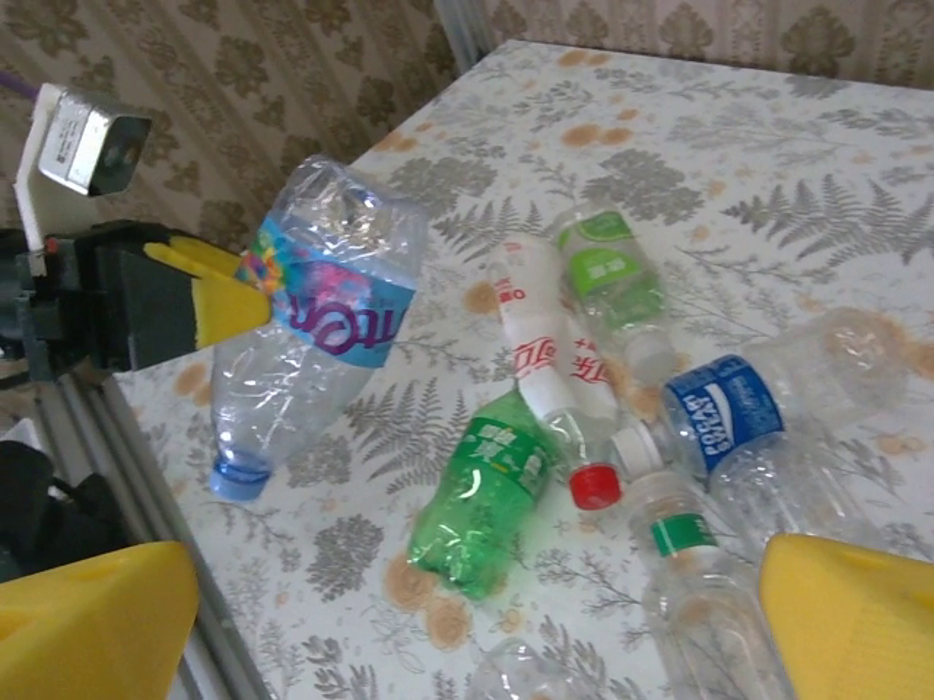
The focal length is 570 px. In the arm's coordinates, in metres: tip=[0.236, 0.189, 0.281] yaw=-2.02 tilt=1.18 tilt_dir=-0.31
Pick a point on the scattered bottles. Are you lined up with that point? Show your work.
Scattered bottles: at (482, 503)
Spot straight below the gripper: below the image
Gap right in the image ≈ -0.068 m
Gap up in the image ≈ 0.124 m
Image right, in the arm's axes = (cos(yaw), sin(yaw)) = (cos(-2.02), sin(-2.02)) = (-0.434, -0.901)
Image up, in the arm's axes = (-sin(yaw), cos(yaw)) = (0.901, -0.434)
Move = gap right × image right + gap up × image up = -0.068 × (-0.434, -0.901) + 0.124 × (0.901, -0.434) = (0.141, 0.007) m
New position = tip + move = (0.236, 0.189) + (0.141, 0.007) = (0.377, 0.196) m
Distance to move = √(0.141² + 0.007²) = 0.141 m
Lined up (within 0.02 m)? 0.141 ≥ 0.02, so no
